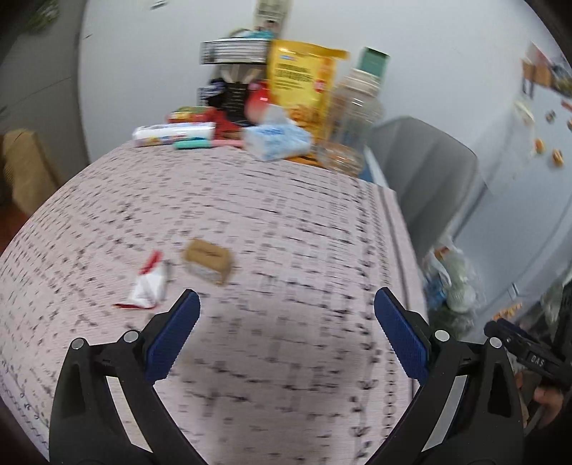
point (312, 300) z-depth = 0.22 meters.
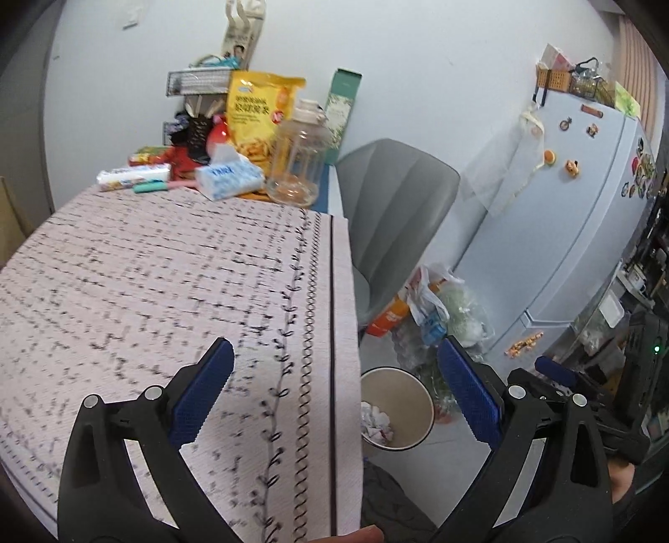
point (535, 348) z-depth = 0.87 meters.
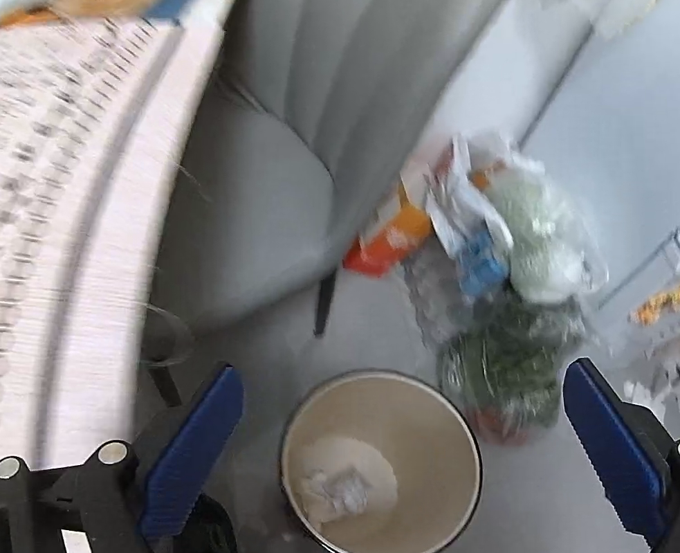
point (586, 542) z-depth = 0.82 meters.
